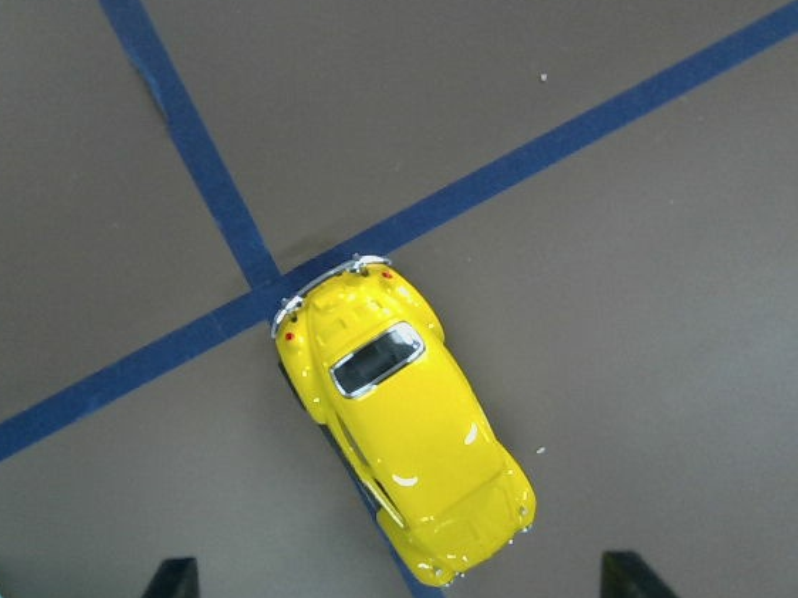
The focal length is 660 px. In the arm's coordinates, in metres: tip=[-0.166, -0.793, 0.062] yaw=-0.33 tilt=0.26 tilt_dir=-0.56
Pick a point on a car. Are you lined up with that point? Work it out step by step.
Car: pixel (367, 362)
Where the gripper would land: (338, 480)
Gap right in the image ≈ 0.001 m
Gap up in the image ≈ 0.046 m
Image right, in the arm's axes = (cos(yaw), sin(yaw)) = (cos(-0.33), sin(-0.33)) = (0.946, -0.324)
Image up, in the arm's axes = (-sin(yaw), cos(yaw)) = (0.324, 0.946)
Move = gap right * image right + gap up * image up = 0.001 * (0.946, -0.324) + 0.046 * (0.324, 0.946) = (0.016, 0.043) m
Target = tip + move = (-0.166, -0.793) + (0.016, 0.043) = (-0.150, -0.750) m
Distance to move = sqrt(0.016^2 + 0.043^2) = 0.046 m
Lined up (within 0.02 m)? 0.046 >= 0.02, so no
